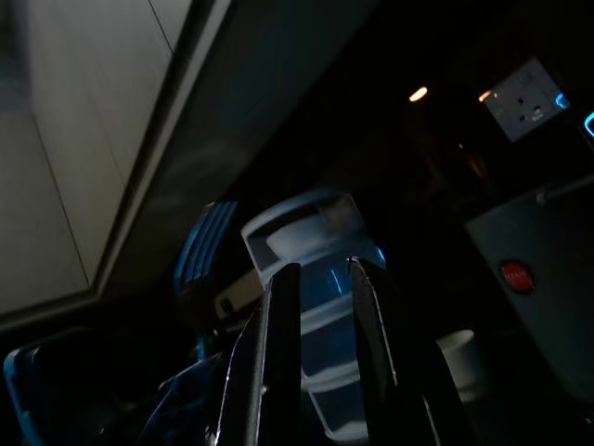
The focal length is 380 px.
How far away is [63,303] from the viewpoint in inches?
45.79

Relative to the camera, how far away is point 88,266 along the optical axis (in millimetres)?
1146

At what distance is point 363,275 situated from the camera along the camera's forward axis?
9.0 centimetres

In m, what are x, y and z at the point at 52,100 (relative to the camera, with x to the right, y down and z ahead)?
(-0.677, -0.308, 1.023)

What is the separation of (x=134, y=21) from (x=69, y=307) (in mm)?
973

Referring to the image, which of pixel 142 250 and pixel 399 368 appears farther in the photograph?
pixel 142 250

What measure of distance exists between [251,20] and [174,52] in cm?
11.3

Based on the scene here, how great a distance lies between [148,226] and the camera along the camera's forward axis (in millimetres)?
924

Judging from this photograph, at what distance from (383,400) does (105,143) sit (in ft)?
2.857

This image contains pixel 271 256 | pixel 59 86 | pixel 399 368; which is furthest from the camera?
pixel 59 86

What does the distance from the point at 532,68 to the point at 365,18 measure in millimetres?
261

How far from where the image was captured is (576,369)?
417 mm

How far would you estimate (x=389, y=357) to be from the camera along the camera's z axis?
0.227 ft

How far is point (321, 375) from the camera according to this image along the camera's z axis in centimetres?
58.1

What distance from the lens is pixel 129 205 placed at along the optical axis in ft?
2.674

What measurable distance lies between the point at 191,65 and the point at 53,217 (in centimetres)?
97.3

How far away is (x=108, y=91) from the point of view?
71.8 centimetres

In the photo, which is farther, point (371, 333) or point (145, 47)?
point (145, 47)

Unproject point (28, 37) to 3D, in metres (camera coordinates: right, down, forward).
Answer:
(-0.760, -0.493, 1.051)

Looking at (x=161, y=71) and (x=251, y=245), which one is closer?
(x=161, y=71)

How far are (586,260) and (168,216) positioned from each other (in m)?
0.835

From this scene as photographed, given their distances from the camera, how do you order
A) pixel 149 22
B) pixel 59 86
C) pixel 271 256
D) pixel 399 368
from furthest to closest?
pixel 59 86, pixel 271 256, pixel 149 22, pixel 399 368

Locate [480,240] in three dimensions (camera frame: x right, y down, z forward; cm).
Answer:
(22.8, 3.4, 45.6)
